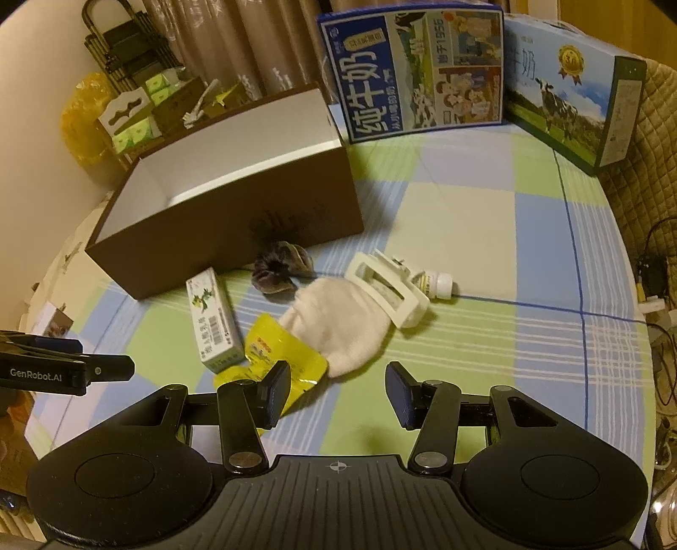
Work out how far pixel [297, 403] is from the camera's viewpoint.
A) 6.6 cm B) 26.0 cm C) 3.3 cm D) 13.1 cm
B)

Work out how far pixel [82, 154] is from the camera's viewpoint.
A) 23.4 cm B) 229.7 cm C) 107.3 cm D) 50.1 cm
C)

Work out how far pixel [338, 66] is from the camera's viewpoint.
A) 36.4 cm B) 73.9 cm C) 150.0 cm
A)

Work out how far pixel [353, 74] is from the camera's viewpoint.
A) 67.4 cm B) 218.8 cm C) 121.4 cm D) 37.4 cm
D)

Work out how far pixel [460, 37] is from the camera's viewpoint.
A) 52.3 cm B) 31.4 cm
B)

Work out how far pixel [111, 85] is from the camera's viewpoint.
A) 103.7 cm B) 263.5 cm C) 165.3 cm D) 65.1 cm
A)

